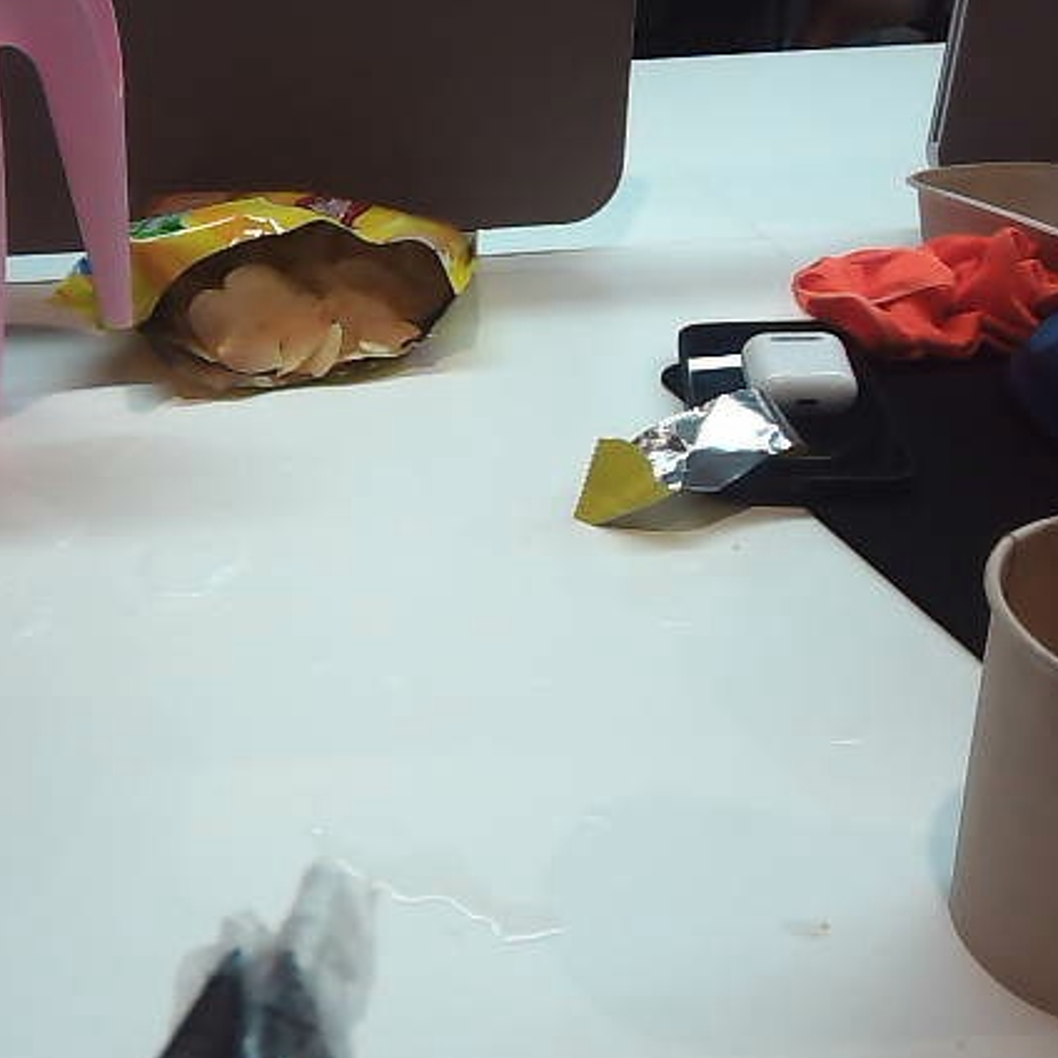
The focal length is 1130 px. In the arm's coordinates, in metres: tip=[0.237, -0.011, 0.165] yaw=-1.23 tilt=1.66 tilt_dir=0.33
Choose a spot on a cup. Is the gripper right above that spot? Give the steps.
Cup: at (1054, 847)
Spot straight below the gripper: below the picture
Error right in the picture ≈ 0.143 m
Error up in the picture ≈ 0.113 m
Picture right, in the arm's axes = (cos(yaw), sin(yaw)) = (cos(-1.23), sin(-1.23)) = (0.334, -0.942)
Picture up, in the arm's axes = (-sin(yaw), cos(yaw)) = (0.942, 0.334)
Move = error right × picture right + error up × picture up = 0.143 × (0.334, -0.942) + 0.113 × (0.942, 0.334) = (0.154, -0.097) m
New position = tip + move = (0.237, -0.011) + (0.154, -0.097) = (0.391, -0.108) m
Distance to move = √(0.154² + (-0.097)²) = 0.182 m
Lined up (within 0.02 m)? 0.182 ≥ 0.02, so no
